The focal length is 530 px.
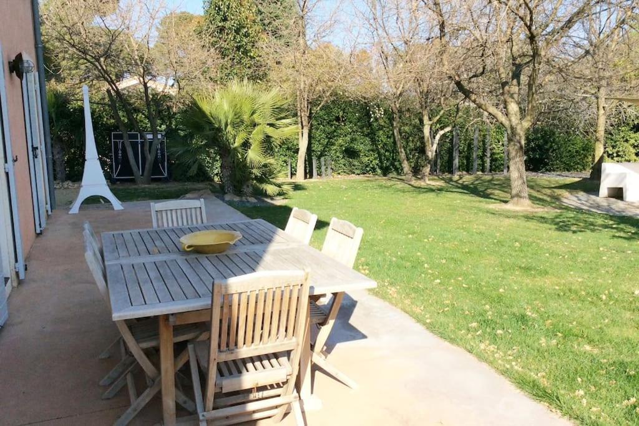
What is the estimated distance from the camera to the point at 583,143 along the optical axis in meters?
17.6

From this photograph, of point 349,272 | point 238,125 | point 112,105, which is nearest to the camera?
point 349,272

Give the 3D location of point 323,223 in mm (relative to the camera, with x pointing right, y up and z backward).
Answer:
(60, -156, -7793)

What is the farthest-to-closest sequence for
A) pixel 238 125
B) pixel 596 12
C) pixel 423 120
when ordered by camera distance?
pixel 423 120 → pixel 238 125 → pixel 596 12

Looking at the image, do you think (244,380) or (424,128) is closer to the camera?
(244,380)

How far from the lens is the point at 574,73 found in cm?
1001

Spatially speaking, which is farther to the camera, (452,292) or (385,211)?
(385,211)

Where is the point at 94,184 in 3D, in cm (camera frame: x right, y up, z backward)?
(-365, 47, -859)

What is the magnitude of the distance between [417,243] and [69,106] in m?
9.76

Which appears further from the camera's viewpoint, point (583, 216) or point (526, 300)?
point (583, 216)

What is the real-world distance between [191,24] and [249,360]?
1786cm

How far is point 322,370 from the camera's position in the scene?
10.3ft

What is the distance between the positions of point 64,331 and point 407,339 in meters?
2.35

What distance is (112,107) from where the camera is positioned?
12609 mm

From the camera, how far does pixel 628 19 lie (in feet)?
27.2

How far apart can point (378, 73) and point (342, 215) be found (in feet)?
22.4

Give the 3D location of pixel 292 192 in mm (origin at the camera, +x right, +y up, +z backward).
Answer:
(-618, 469, -12039)

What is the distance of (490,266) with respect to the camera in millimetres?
5504

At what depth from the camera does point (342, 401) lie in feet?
9.09

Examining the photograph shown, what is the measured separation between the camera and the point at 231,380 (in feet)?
7.42

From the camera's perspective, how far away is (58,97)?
1216 centimetres

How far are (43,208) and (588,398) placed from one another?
7.17 meters

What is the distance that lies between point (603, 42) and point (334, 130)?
25.0 ft
